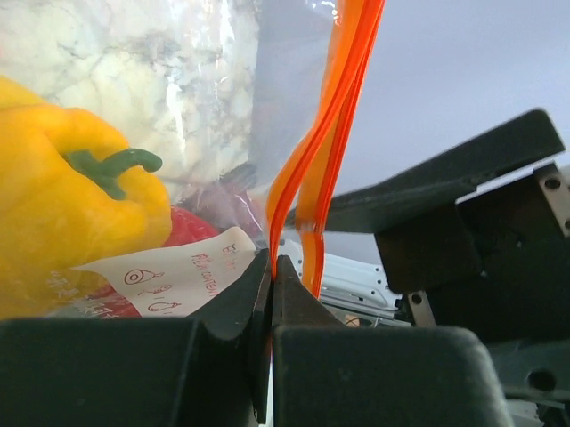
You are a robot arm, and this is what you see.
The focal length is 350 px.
Estimate how far from the lens the spot at (138, 36) is. (in inches) A rough figure will do.
=> I'd estimate 14 inches.
From the camera's point of view, is the spot at (197, 372) more than 3 inches away? (yes/no)
=> no
Distance of the spot at (555, 82) from the lens? (in inches) A rough figure will do.
=> Close to 24 inches.
Tell me the distance from the viewpoint to the spot at (269, 115). (in inches) A rough figure will do.
=> 30 inches from the camera.
